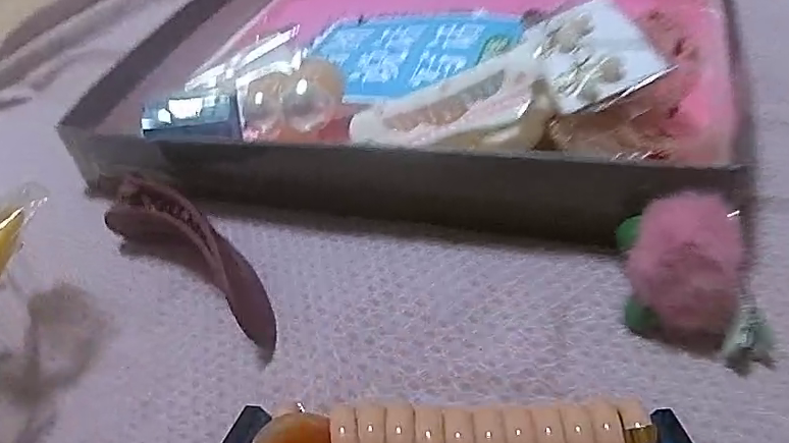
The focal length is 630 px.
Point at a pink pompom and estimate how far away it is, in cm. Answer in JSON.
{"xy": [686, 261], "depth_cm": 16.3}
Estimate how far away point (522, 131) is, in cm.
20.6
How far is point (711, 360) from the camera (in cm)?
17.0
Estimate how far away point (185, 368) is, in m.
0.195
